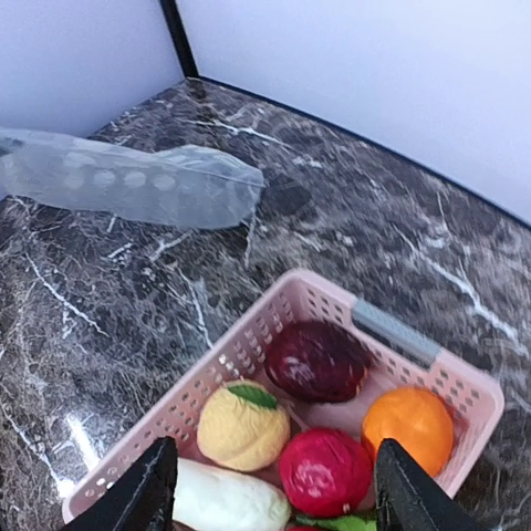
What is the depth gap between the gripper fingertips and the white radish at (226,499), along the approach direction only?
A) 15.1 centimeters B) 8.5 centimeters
B
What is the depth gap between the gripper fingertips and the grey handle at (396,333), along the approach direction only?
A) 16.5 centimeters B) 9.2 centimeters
A
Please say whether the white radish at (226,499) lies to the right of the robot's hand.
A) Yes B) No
B
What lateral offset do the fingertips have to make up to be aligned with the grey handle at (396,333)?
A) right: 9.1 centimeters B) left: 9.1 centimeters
A
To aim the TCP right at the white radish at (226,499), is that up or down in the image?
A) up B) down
B
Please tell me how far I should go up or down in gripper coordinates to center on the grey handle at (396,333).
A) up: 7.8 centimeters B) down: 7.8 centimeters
B
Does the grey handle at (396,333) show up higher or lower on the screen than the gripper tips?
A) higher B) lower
A
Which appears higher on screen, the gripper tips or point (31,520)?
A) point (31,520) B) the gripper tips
B
